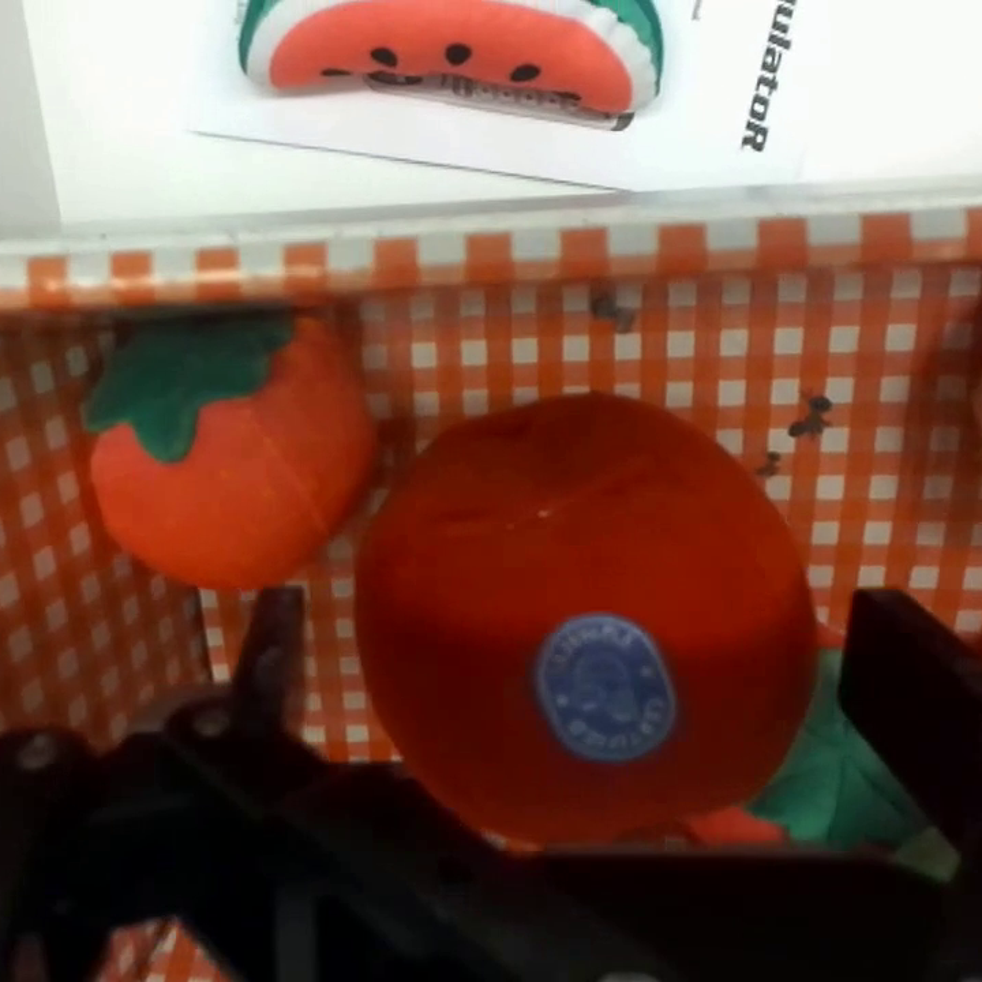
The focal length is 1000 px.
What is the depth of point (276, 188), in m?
0.367
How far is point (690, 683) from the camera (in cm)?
15.4
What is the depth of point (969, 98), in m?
0.334
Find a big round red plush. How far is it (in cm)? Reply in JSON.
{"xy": [562, 574], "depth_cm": 15.6}
